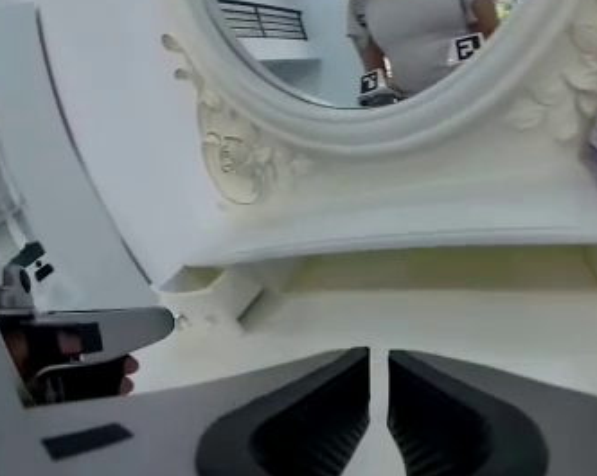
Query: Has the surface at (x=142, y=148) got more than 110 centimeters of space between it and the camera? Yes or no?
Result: no
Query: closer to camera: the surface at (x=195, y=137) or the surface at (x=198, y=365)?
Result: I'd say the surface at (x=198, y=365).
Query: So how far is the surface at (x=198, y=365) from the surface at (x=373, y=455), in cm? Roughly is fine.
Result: Looks like 24 centimeters.
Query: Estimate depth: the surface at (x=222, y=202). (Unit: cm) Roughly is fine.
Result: That's 50 centimeters.
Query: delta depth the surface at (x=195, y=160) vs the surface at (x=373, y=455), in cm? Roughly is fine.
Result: by 39 centimeters
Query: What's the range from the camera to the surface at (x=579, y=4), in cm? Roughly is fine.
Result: Somewhere near 9 centimeters.
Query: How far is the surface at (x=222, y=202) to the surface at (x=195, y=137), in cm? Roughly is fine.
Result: Close to 14 centimeters.
